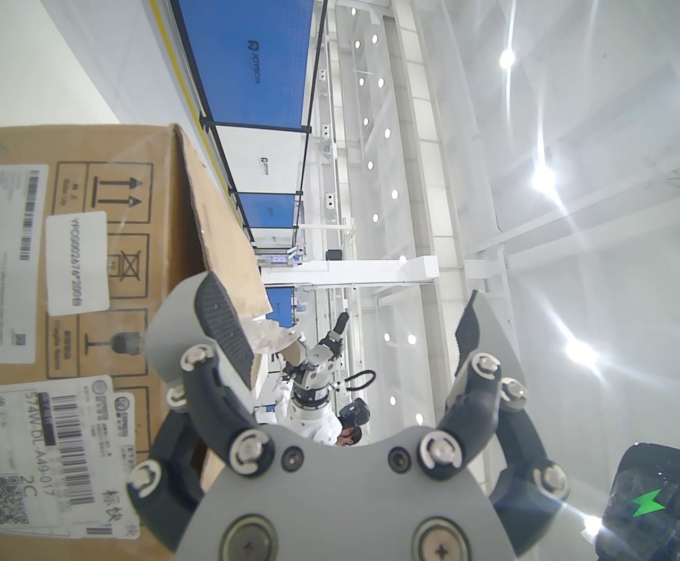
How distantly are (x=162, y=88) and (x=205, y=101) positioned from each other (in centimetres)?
71.9

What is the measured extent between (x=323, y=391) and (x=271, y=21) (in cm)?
250.5

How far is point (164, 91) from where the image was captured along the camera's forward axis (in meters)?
1.754

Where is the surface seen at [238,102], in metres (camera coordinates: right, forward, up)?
(-1.065, 2.389, 1.728)

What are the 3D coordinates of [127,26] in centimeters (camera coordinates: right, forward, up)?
(-121.4, 122.4, 139.0)

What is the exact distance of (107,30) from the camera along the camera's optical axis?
1076 mm

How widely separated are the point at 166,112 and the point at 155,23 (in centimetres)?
54.8

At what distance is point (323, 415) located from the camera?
1.467ft

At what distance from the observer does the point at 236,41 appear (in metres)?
1.837

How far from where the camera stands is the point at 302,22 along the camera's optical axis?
1.753 m

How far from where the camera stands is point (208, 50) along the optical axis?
74.05 inches

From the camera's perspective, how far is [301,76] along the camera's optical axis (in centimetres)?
219.0

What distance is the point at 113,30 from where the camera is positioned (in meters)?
1.125

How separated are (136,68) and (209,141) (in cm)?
145.8

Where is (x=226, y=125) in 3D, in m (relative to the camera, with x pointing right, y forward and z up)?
(-1.299, 2.636, 1.649)

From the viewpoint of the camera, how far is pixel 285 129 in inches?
109.62

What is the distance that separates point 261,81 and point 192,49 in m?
0.564
